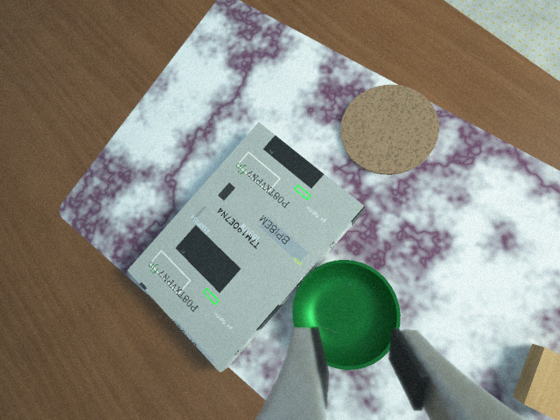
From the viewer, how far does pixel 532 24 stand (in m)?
1.111

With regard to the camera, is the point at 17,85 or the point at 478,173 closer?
the point at 478,173

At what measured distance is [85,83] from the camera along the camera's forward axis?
461 mm

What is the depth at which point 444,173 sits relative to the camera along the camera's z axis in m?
0.355

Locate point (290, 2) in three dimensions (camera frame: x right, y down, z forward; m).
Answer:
(0.012, -0.237, 0.426)

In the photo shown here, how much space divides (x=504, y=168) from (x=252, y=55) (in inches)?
11.21

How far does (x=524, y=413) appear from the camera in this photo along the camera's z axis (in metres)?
0.305

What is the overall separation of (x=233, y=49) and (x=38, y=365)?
0.405 metres

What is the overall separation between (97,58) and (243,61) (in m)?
0.191

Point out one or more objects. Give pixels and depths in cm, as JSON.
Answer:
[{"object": "bowl", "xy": [348, 312], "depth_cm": 34.3}, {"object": "coaster", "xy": [389, 129], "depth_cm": 37.0}, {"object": "block", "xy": [541, 381], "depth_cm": 28.9}, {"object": "book", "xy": [244, 244], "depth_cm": 35.8}]

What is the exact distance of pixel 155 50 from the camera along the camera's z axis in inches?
17.71

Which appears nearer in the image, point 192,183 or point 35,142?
point 192,183

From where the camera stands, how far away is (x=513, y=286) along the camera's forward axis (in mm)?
325

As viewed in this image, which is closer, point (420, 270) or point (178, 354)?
point (420, 270)

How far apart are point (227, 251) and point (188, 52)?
0.807ft

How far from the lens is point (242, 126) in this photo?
0.407 m

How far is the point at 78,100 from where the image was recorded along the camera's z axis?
0.458 meters

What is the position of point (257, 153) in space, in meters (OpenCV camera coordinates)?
(-0.022, -0.056, 0.374)
